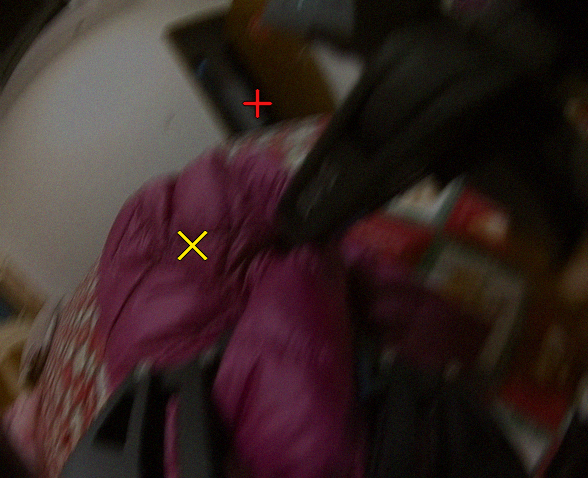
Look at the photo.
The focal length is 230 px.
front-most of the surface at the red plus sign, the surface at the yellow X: The surface at the yellow X.
